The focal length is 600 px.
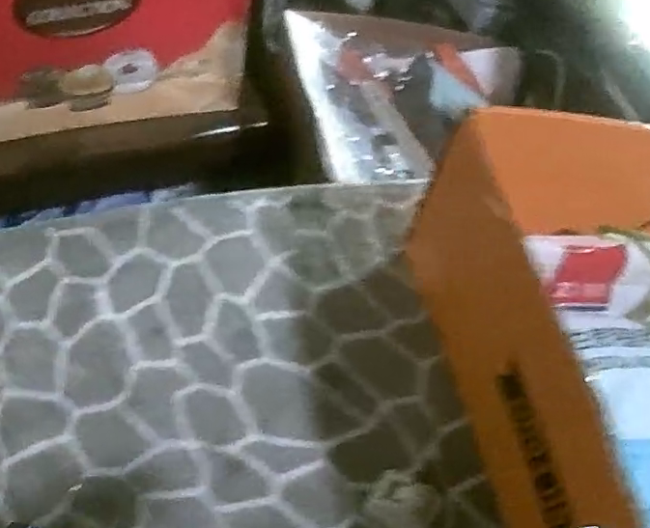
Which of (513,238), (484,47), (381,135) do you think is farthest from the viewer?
(484,47)

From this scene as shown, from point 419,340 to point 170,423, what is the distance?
12.1 cm

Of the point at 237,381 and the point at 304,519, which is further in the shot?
the point at 237,381

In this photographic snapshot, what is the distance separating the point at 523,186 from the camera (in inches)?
11.14

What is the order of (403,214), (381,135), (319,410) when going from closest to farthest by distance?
(319,410), (403,214), (381,135)

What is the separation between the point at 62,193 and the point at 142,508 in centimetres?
48.7

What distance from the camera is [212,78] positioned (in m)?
0.605

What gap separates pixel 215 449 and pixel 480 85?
649 millimetres

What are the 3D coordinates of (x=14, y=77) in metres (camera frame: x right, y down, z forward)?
(-0.294, -0.192, 0.505)

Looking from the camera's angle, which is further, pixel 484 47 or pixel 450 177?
pixel 484 47

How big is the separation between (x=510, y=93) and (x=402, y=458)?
2.051ft

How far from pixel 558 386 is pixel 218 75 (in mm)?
521

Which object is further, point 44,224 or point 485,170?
point 44,224

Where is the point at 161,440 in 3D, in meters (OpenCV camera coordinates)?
(-0.066, 0.070, 0.226)

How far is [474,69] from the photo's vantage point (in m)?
0.753

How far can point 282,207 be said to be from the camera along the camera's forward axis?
0.312 metres

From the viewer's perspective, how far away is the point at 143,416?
230 mm

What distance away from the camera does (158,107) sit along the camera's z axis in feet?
1.994

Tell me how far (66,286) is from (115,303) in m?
0.027

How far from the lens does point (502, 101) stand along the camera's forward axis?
73.3 cm

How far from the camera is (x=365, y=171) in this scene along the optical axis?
581 millimetres

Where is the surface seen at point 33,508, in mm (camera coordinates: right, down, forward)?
(-114, 92, 198)

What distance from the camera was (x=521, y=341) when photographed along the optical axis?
206 mm
